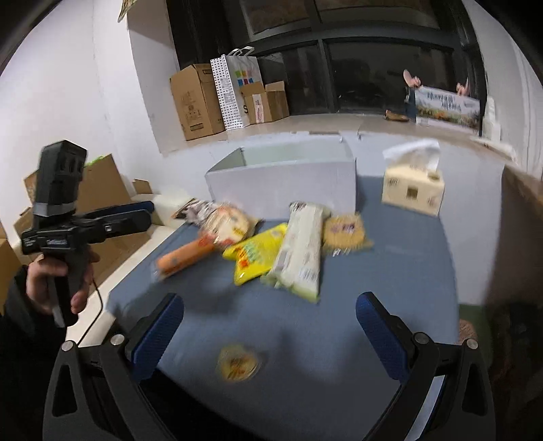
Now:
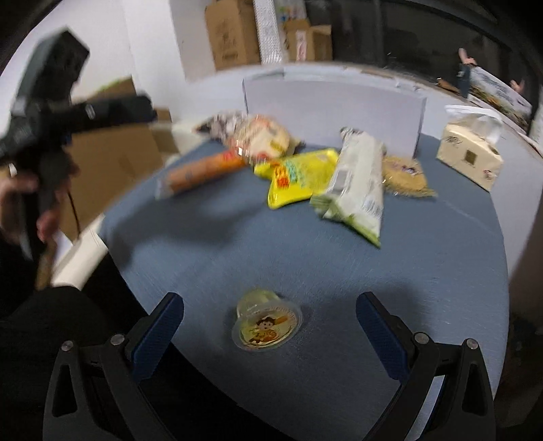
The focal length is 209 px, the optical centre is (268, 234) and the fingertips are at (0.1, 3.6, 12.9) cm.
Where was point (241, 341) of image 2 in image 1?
[223, 377]
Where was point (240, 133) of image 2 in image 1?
[209, 223]
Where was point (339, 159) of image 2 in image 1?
[283, 238]
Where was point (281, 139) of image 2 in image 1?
[242, 224]
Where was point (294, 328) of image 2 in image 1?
[255, 367]
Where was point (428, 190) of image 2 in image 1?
[366, 242]
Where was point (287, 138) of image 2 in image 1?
[247, 222]
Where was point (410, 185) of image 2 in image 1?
[348, 243]
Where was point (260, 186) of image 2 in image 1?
[228, 266]
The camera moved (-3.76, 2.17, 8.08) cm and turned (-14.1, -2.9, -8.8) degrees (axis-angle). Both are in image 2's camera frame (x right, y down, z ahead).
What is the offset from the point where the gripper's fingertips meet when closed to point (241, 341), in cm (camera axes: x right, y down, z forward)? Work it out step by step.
In image 1: (223, 377)
Lens distortion: too large to triangulate
Estimated depth ≈ 11.7 cm
Right of the camera ≈ -1.6 cm
Down from the camera ≈ 6.7 cm
Offset = (right, down, depth) - fingertips = (-1.6, 6.7, 11.7) - (0.1, 3.6, 12.9) = (-1.7, 3.1, -1.2) cm
Between the fingers? no
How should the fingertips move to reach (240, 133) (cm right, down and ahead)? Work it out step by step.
In image 1: (209, 223)
Lens distortion: too large to triangulate
Estimated depth ≈ 27.1 cm
Right of the camera ≈ -3.9 cm
Down from the camera ≈ -14.3 cm
Offset = (right, down, depth) - fingertips = (-3.9, -14.3, 27.1) - (0.1, 3.6, 12.9) = (-4.0, -17.9, 14.2) cm
Between the fingers? no
